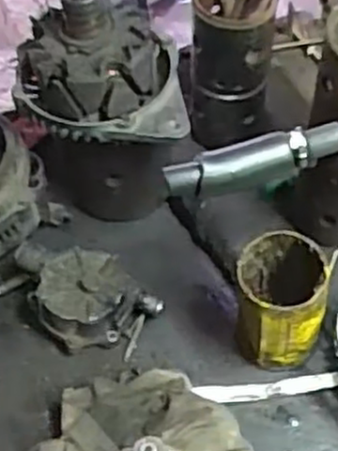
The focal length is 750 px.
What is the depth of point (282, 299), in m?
0.62
